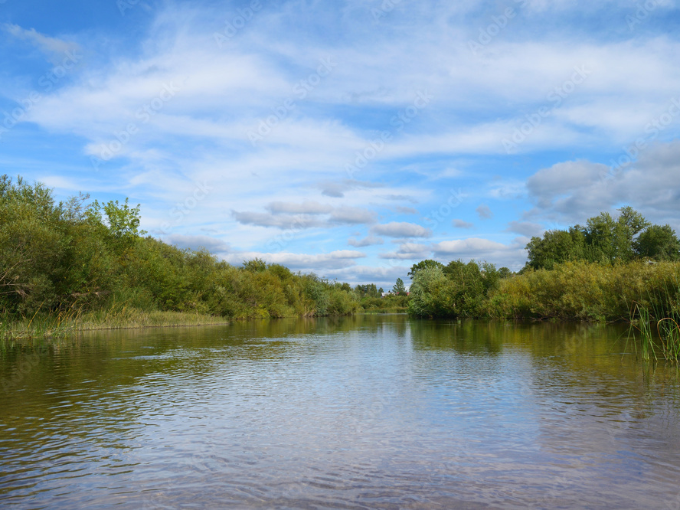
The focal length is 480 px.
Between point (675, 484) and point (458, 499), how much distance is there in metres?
2.81

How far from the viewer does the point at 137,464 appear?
6788 mm

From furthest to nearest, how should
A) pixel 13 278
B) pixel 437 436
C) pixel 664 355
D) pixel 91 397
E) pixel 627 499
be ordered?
pixel 13 278, pixel 664 355, pixel 91 397, pixel 437 436, pixel 627 499

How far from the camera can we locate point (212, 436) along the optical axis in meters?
8.25

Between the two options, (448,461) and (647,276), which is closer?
(448,461)

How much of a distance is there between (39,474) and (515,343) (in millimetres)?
23785

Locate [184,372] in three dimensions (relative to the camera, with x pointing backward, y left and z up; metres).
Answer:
(-15.89, 5.15, -3.91)

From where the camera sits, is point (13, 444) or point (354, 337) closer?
point (13, 444)

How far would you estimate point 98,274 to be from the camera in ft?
119

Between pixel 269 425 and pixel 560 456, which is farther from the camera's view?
pixel 269 425

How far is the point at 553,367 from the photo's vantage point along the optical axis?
16183 mm

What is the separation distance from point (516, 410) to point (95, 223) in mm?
48621

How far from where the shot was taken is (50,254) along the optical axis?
98.3ft

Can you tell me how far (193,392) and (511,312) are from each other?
168 feet

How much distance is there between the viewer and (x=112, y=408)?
34.1 ft

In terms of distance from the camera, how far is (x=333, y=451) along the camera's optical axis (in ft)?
24.2

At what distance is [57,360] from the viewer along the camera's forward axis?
18.4 meters

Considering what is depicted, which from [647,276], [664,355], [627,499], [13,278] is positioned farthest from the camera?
[647,276]

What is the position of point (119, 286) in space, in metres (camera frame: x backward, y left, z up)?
(-44.02, 20.28, -2.87)

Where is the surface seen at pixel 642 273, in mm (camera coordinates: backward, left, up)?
(-34051, -21316, -1333)

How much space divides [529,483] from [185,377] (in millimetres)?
11485

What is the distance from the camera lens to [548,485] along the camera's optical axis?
19.4 ft

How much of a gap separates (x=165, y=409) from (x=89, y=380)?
5.13 meters
